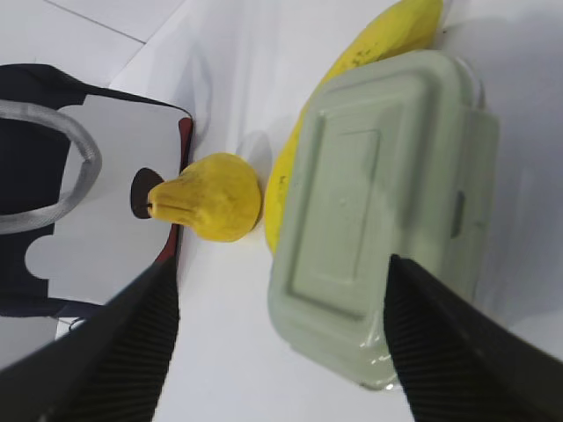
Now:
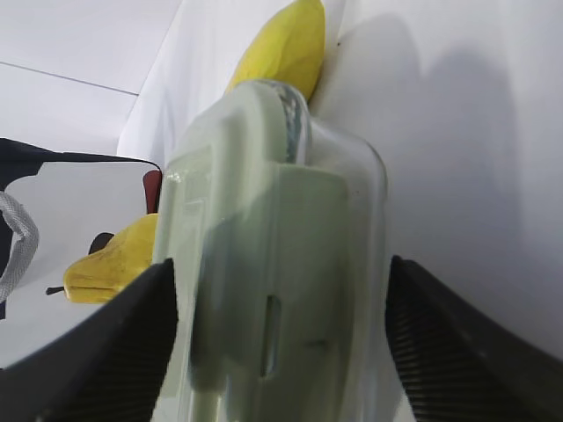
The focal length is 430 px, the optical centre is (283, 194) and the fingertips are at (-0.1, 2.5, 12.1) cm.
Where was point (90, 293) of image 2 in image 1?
[173, 211]
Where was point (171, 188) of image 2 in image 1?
[320, 124]
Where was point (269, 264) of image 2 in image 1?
[460, 172]
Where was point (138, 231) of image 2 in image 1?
[215, 164]
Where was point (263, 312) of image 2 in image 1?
[454, 201]
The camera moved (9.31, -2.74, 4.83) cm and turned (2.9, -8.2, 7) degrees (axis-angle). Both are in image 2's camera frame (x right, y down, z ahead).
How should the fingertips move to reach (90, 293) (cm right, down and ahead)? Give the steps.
Same point in image 1: (173, 211)
Lens distortion: small
Corrected for the turn = (173, 211) rotated by (-2.9, 8.2, -7) degrees = (240, 241)
Shift in x = 240 - 90 = 150 px
Pixels from centre = 240 - 283 = -43 px
Depth = (focal length * move right - pixels from centre * move ahead) / shift = (430 * 9.31 - (-43) * 4.83) / 150 = (4003.3 - (-207.69)) / 150 = 4210.99 / 150 = 28.1 cm
Right of the camera = (x - centre x) * depth / focal length = (90 - 283) * 28.1 / 430 = -12.6 cm
Down from the camera = (y - centre y) * depth / focal length = (293 - 194) * 28.1 / 430 = 6.5 cm
Offset = (right, down, depth) - fingertips = (-12.6, 6.5, 28.1) - (-0.1, 2.5, 12.1) = (-12.5, 4.0, 16.0) cm
Would the fingertips close on that exact spot? no
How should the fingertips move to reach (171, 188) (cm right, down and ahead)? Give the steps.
Same point in image 1: (320, 124)
Lens distortion: small
Corrected for the turn = (320, 124) rotated by (-2.9, 8.2, -7) degrees = (375, 137)
Shift in x = 375 - 171 = 204 px
Pixels from centre = 375 - 283 = 92 px
Depth = (focal length * move right - pixels from centre * move ahead) / shift = (430 * 9.31 - 92 * 4.83) / 204 = (4003.3 - 444.36) / 204 = 3558.94 / 204 = 17.4 cm
Right of the camera = (x - centre x) * depth / focal length = (171 - 283) * 17.4 / 430 = -4.5 cm
Down from the camera = (y - centre y) * depth / focal length = (188 - 194) * 17.4 / 430 = -0.2 cm
Offset = (right, down, depth) - fingertips = (-4.5, -0.2, 17.4) - (-0.1, 2.5, 12.1) = (-4.4, -2.7, 5.3) cm
Would the fingertips close on that exact spot? no
